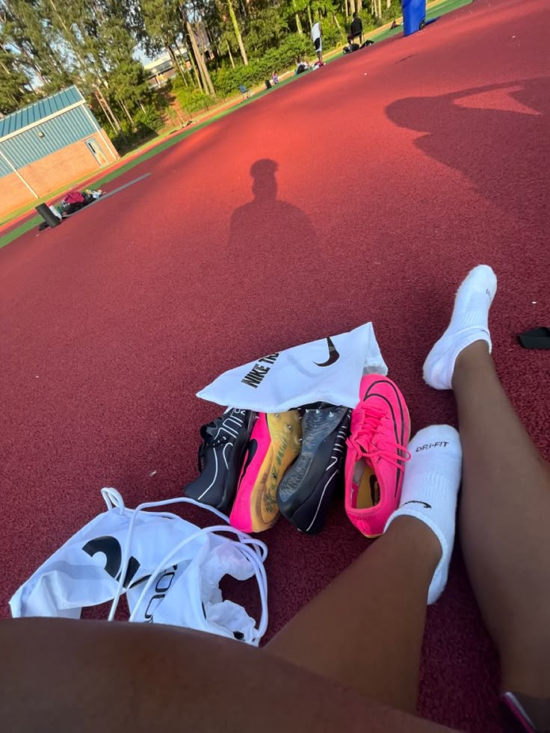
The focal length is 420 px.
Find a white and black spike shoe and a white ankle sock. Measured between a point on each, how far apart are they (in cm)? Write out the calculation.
White and black spike shoe: at (314, 468), depth ≈ 59.3 cm
White ankle sock: at (433, 491), depth ≈ 53.4 cm
Difference in the image plane ≈ 14.6 cm
Depth difference = 59.3 − 53.4 = 5.9 cm
Straight-line distance = √(difference in the image plane² + depth difference²) = √(14.6² + 5.9²) = 15.7 cm
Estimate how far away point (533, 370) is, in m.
0.68
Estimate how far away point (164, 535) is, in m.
0.58
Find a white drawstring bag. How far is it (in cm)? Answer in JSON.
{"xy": [151, 571], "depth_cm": 55.2}
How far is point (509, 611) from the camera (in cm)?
42.3
